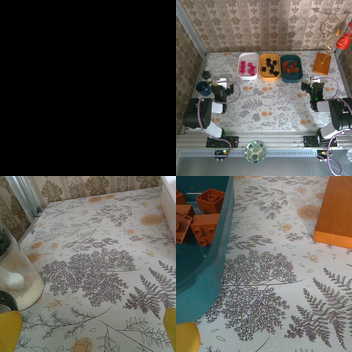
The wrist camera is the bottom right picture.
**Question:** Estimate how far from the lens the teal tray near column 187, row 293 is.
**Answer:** Roughly 14.0 cm.

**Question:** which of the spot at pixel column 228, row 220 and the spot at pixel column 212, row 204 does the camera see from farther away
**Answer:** The spot at pixel column 212, row 204 is further away.

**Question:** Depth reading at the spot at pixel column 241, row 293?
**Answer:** About 19.8 cm from the camera.

